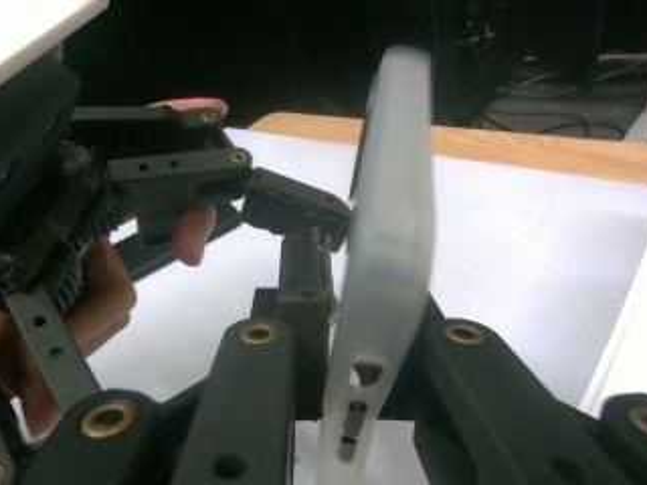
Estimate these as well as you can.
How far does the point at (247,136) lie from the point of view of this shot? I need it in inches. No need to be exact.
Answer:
Around 25 in
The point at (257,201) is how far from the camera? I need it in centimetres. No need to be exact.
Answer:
Around 16 cm
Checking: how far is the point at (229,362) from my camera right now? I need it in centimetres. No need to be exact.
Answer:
Around 6 cm
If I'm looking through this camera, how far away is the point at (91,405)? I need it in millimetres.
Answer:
Around 55 mm
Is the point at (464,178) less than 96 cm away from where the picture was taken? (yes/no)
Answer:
Yes
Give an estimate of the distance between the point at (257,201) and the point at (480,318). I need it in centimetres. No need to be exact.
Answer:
Around 20 cm
